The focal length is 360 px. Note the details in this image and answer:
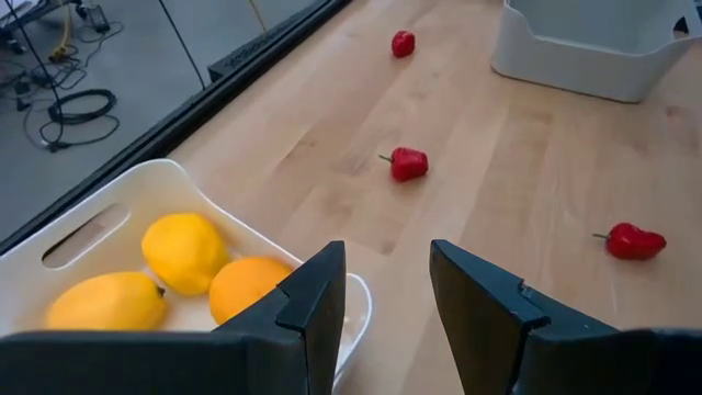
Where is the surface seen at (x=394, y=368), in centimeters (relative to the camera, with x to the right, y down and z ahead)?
(2.7, 11.0, 23.4)

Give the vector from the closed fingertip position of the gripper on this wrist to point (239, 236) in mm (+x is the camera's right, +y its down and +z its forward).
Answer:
(-88, 5, 133)

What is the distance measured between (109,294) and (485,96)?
0.41m

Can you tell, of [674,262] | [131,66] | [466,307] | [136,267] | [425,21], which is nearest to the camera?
[466,307]

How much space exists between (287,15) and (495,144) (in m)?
2.52

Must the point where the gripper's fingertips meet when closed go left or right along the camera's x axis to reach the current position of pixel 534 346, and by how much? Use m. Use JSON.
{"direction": "right", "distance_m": 0.018}

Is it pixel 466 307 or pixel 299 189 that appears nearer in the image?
pixel 466 307

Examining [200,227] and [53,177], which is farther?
[53,177]

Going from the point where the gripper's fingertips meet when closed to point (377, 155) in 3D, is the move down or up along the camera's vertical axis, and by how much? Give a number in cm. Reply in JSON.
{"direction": "up", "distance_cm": 6.6}

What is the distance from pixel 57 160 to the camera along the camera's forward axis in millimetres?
1616

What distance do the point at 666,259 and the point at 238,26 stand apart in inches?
103.93

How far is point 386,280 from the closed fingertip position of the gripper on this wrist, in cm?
17.0

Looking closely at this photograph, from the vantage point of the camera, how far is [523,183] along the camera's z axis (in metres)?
0.33

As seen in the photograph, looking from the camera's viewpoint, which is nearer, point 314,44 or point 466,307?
point 466,307

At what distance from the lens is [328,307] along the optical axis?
3.05 inches

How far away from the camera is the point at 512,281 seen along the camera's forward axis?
7.8 cm

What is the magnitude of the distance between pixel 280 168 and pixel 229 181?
0.161 ft

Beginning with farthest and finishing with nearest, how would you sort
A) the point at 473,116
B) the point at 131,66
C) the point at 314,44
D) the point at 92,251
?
the point at 131,66 → the point at 314,44 → the point at 473,116 → the point at 92,251

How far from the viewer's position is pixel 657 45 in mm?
431

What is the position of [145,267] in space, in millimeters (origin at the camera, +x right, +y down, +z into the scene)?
(-154, 48, 260)

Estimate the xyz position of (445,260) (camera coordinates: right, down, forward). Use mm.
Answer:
(24, 15, 91)

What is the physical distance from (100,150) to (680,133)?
2.01m

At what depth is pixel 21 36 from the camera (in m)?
2.32

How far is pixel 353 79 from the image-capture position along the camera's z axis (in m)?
0.45

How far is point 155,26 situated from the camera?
2414mm

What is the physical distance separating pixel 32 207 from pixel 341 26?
5.317 ft

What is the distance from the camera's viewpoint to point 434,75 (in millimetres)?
450
